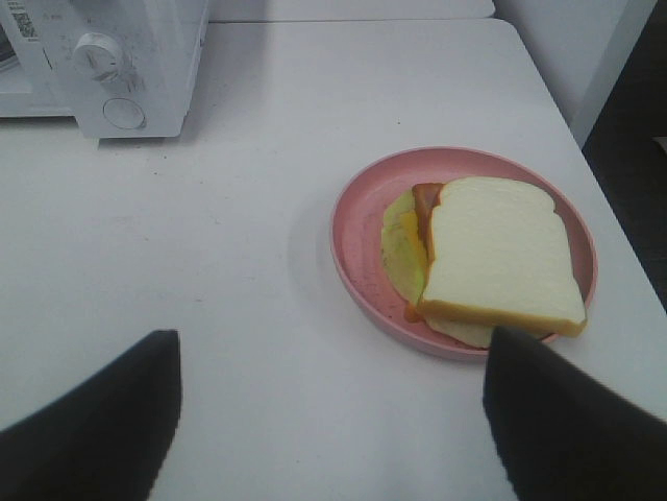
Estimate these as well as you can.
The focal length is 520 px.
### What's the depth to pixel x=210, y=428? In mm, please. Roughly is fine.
348

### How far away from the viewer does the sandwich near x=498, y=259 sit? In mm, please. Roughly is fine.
374

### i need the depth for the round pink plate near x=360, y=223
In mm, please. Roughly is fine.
451

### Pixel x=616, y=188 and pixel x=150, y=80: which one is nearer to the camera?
pixel x=150, y=80

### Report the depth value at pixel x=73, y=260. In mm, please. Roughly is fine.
437

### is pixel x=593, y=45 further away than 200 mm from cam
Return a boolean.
True

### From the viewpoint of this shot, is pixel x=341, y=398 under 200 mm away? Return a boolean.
False

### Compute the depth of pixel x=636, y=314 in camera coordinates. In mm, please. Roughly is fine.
405

